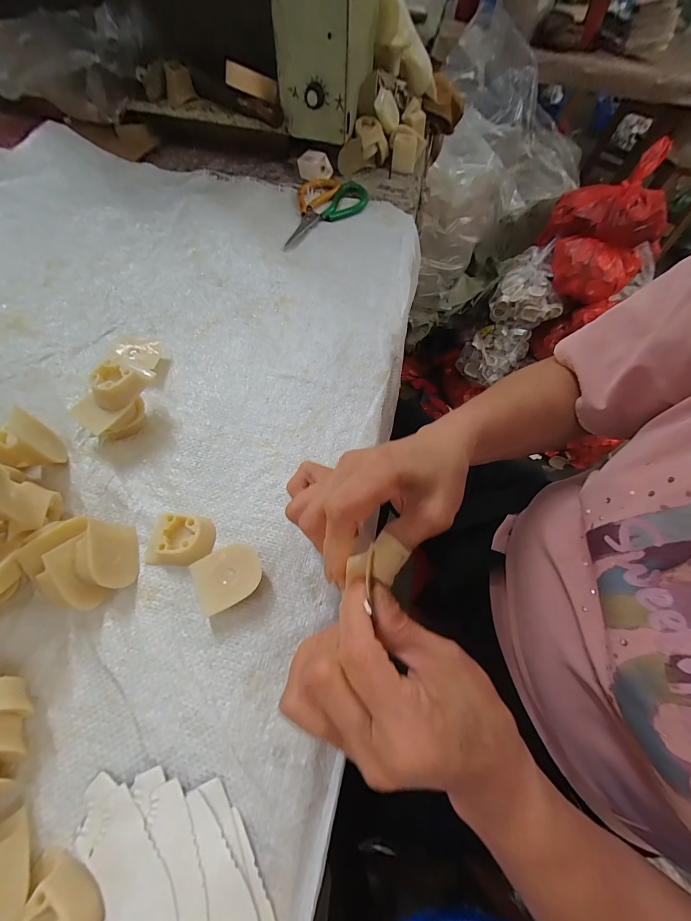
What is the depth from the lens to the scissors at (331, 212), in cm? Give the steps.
Opposite edges: (284, 245), (368, 199)
Real size across the line of sight ≈ 13.6 cm
Apparent size = √((368 − 284)² + (245 − 199)²) = 96 px
Focal length ≈ 340 px
Depth = focal length × real size / apparent size = 340 × 13.6 / 96 = 48.2 cm
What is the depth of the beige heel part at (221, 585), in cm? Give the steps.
Opposite edges: (196, 592), (261, 560)
Real size across the line of sight ≈ 5.2 cm
Apparent size = √((261 − 196)² + (592 − 560)²) = 72 px
Depth = focal length × real size / apparent size = 340 × 5.2 / 72 = 24.6 cm
